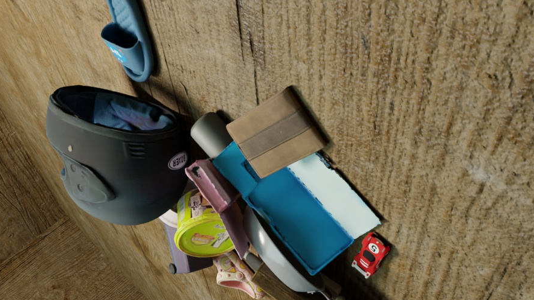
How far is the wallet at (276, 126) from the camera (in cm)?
78.6
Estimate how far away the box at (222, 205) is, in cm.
98.0
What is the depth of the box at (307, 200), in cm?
85.6
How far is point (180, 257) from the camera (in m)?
1.334
